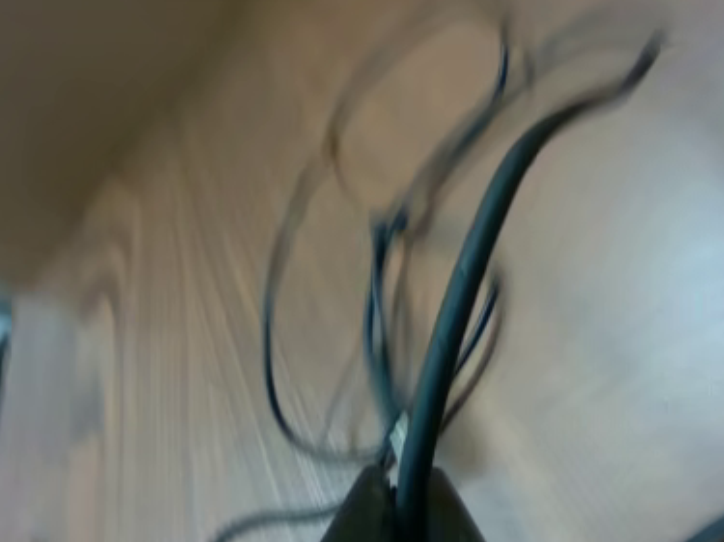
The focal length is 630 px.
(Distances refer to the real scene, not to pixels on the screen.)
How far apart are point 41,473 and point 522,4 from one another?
44.0 centimetres

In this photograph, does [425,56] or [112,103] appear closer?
[425,56]

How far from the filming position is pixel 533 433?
189mm

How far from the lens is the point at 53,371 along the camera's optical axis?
0.540 metres

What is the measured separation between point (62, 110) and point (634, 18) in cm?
57.5

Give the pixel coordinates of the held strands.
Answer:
(452, 309)

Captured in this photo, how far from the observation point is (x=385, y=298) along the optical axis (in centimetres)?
26.6

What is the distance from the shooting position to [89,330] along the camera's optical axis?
1.689ft

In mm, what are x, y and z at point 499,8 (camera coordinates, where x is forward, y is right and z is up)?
(297, 67, 127)

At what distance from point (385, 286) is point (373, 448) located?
0.227 feet

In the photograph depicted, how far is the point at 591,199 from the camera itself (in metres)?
0.210

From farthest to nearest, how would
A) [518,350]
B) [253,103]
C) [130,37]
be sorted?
[130,37] → [253,103] → [518,350]

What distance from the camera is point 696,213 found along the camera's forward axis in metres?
0.180

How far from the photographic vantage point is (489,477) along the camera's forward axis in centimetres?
19.4

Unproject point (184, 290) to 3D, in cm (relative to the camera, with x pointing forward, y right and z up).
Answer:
(41.6, -11.4, -1.2)

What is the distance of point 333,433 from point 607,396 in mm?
117

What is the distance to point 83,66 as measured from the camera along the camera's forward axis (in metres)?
0.621

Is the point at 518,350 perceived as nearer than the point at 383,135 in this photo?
Yes
